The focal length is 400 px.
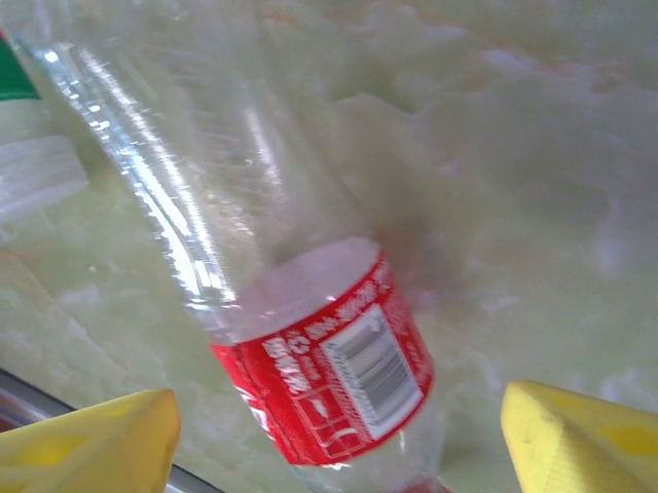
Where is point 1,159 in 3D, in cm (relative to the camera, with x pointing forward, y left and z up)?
(12.3, 10.3, 2.7)

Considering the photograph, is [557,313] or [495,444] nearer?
[557,313]

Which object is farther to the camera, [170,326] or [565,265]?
[170,326]

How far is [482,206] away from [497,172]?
0.043ft

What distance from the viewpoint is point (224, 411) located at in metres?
0.197

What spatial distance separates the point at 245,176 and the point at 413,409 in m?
0.098

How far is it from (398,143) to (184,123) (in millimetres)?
79

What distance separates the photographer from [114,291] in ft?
0.597

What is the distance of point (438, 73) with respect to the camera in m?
0.129

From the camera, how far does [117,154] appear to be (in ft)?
0.516

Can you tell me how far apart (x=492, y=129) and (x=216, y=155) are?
99 millimetres

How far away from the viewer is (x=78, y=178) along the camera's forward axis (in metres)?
0.140

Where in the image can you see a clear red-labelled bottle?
(324, 375)

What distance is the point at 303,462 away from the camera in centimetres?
11.7

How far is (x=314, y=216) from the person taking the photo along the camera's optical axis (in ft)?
0.496

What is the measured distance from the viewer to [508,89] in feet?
0.419

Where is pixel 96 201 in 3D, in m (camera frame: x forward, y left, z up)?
(0.167, 0.099, 0.019)
